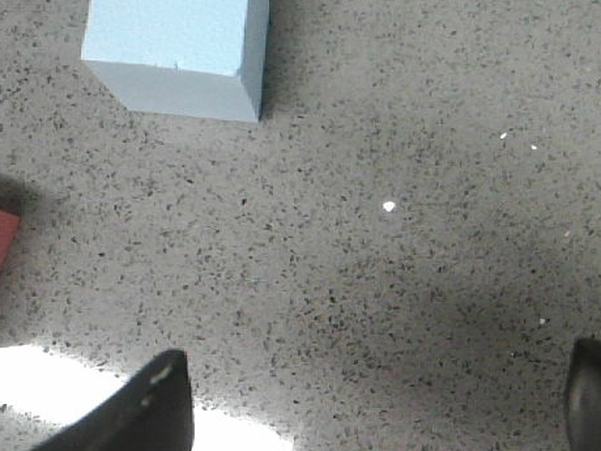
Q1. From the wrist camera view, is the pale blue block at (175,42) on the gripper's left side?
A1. yes

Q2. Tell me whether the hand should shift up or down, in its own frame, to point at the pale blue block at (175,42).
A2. up

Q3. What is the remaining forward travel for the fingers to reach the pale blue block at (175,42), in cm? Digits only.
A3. 15.0

